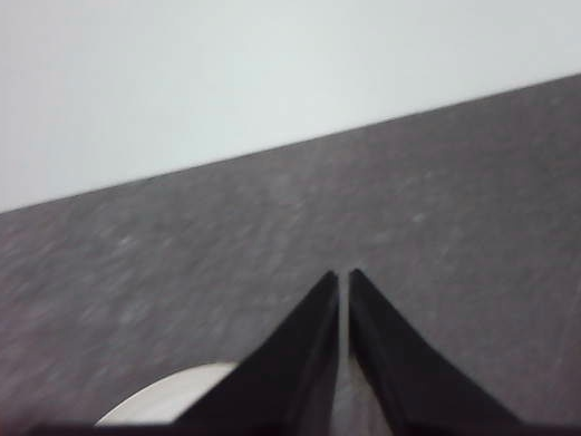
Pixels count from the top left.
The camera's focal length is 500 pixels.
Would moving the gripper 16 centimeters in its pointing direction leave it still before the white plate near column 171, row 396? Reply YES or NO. YES
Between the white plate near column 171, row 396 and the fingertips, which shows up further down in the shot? the white plate near column 171, row 396
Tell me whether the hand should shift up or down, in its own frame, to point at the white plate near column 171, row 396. down
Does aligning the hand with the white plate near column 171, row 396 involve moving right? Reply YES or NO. NO
